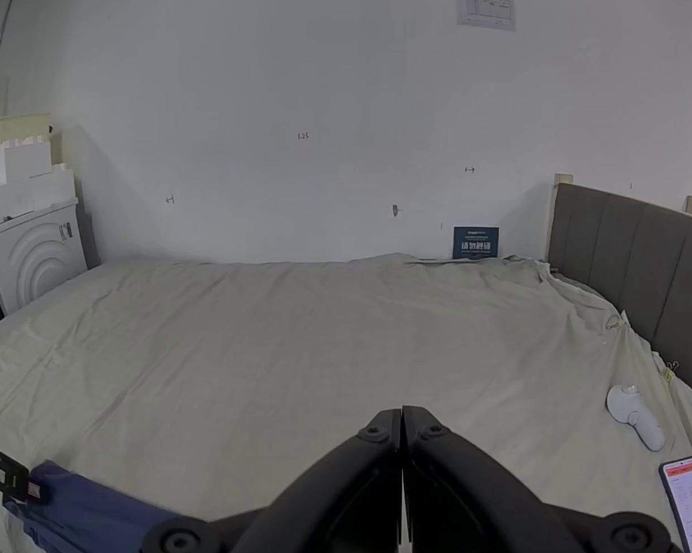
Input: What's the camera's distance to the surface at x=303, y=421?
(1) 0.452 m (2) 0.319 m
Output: 1
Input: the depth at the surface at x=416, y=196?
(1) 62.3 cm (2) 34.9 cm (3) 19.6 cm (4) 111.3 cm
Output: 4
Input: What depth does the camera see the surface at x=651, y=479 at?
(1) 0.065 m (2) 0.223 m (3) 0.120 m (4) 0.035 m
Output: 2
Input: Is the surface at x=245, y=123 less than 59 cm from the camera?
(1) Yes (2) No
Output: 2
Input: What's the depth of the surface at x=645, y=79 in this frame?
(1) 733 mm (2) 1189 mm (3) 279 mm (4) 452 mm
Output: 1
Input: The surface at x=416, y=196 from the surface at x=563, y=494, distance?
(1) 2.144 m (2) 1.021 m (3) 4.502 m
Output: 2
